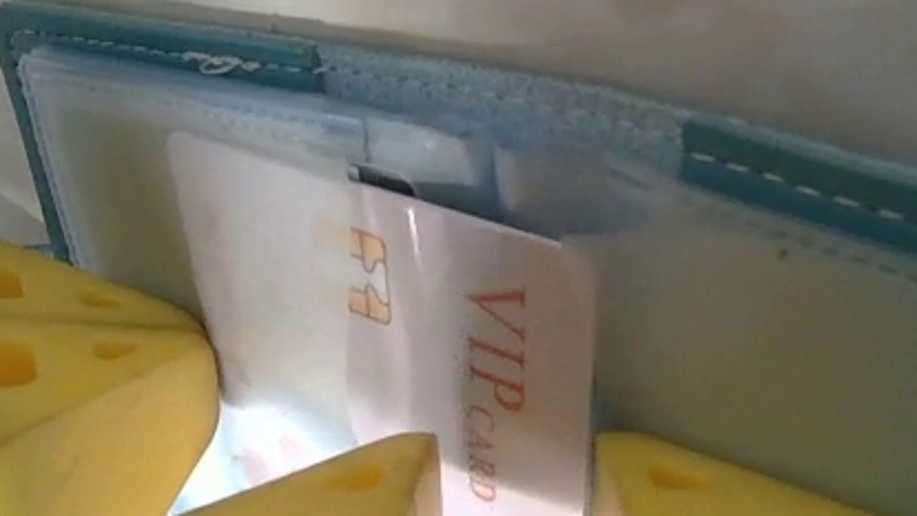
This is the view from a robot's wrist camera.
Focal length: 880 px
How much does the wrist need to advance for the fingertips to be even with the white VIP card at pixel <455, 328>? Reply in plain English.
The axial distance from the jaws to the white VIP card at pixel <455, 328> is 0.5 cm.
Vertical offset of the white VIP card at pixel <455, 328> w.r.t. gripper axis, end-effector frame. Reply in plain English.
To line the gripper up with the white VIP card at pixel <455, 328> in its own frame, it must move 1.5 cm up.
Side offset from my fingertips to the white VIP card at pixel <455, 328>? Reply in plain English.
Taken left-right from the claw, the white VIP card at pixel <455, 328> is located 0.7 cm to the left.
